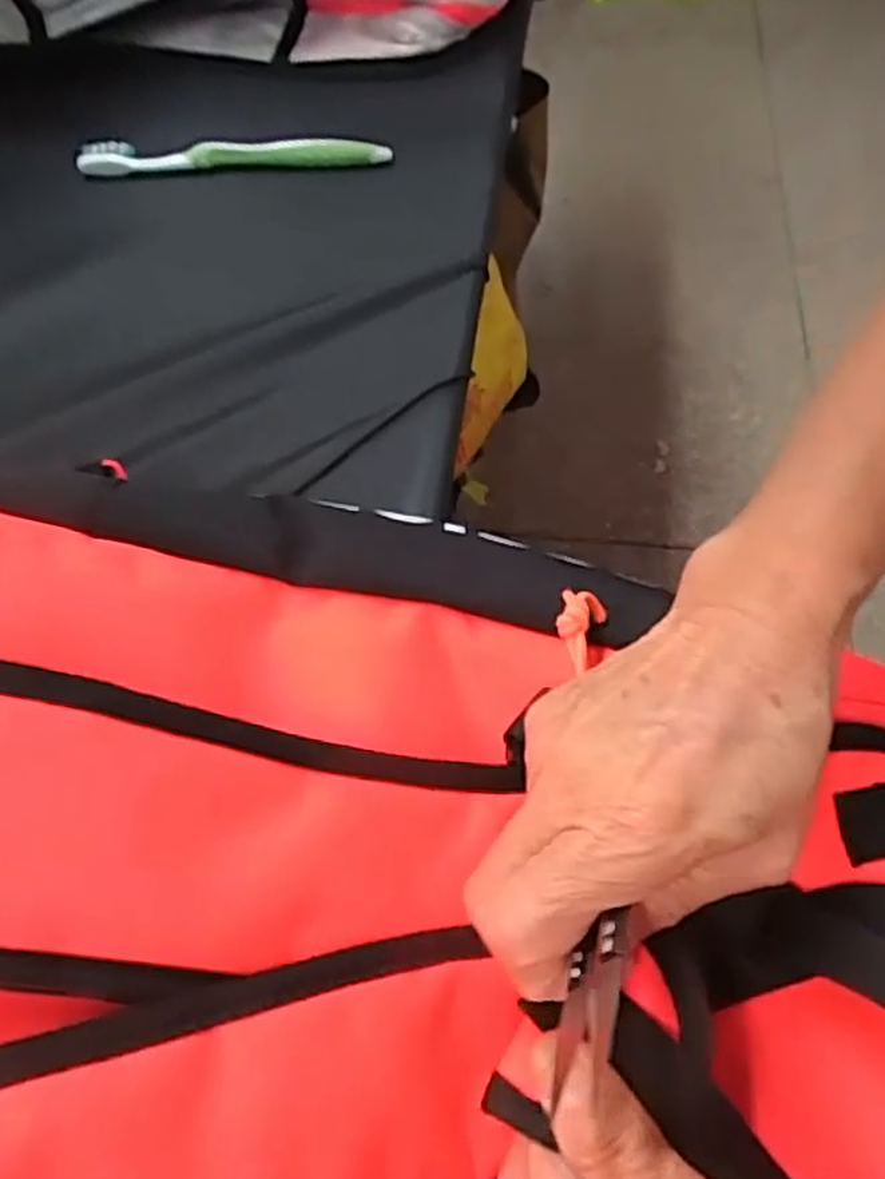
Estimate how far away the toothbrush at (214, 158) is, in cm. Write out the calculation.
Edges: (74, 160), (394, 156)
Physical size across the view ≈ 19.3 cm
Apparent size = √((394 − 74)² + (160 − 156)²) = 320 px
Focal length ≈ 850 px
Depth = focal length × physical size / apparent size = 850 × 19.3 / 320 = 51.3 cm
